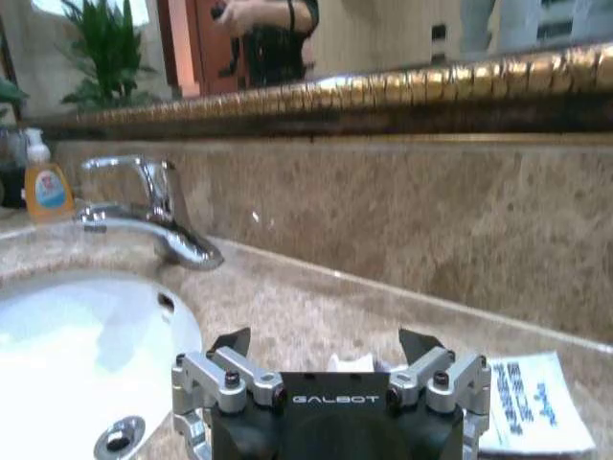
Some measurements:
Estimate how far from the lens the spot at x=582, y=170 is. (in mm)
244 millimeters or so.
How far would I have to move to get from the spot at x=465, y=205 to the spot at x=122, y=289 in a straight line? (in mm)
My estimate is 527 millimeters.
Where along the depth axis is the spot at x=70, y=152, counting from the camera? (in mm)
Around 853 millimeters.
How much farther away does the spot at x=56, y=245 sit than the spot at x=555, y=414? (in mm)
394 millimeters farther.
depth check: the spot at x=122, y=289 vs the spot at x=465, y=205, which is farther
Probably the spot at x=122, y=289.
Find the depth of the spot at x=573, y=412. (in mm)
Around 187 millimeters.
